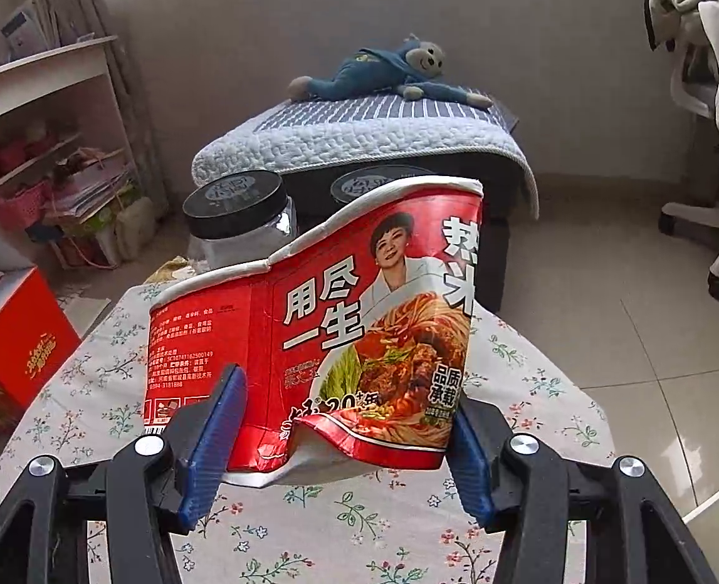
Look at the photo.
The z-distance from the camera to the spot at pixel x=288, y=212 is thirty-two centimetres.
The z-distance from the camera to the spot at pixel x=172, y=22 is ninety-one centimetres.
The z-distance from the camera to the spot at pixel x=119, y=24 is ninety centimetres.
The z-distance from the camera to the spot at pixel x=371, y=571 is twenty-one centimetres.
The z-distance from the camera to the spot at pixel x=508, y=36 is eighty-six centimetres.
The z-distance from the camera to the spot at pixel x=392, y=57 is seventy-five centimetres.
